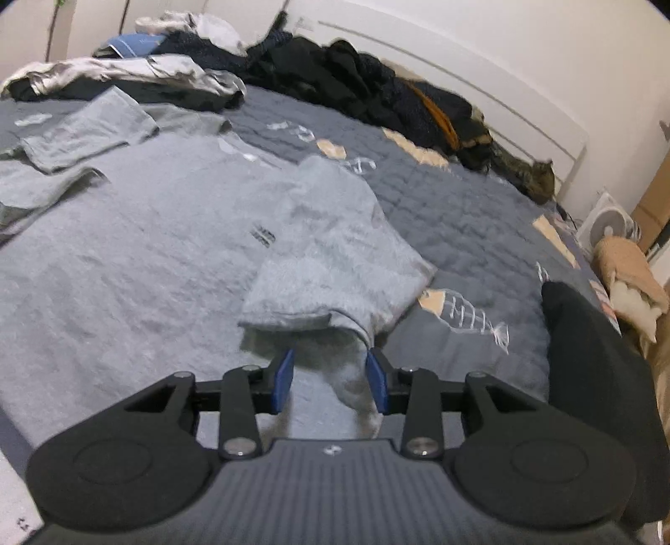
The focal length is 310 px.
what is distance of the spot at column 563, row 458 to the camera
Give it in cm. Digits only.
4.3
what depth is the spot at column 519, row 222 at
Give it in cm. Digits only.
69.5
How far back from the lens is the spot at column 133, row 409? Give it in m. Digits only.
0.069
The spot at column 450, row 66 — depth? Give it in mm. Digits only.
1310
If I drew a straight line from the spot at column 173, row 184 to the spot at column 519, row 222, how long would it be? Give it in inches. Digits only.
30.4
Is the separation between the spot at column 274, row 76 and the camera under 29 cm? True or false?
false
